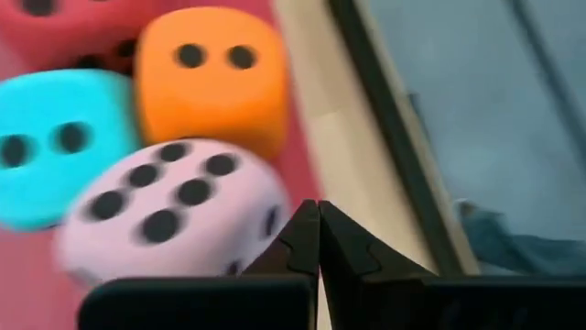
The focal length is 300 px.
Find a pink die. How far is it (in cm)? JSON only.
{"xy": [181, 214], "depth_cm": 9.3}
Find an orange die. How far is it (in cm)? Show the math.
Position in the image: (212, 60)
Edge pixels: (137, 74), (286, 86)
Span in the image = √((286 − 137)² + (86 − 74)²) = 149 px
Real span ≈ 6.0 cm
Distance from the camera = focal length × real span / span in the image = 300 × 6.0 / 149 = 12.1 cm
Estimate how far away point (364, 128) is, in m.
0.261
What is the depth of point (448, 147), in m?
1.203
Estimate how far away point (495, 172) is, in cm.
123.3
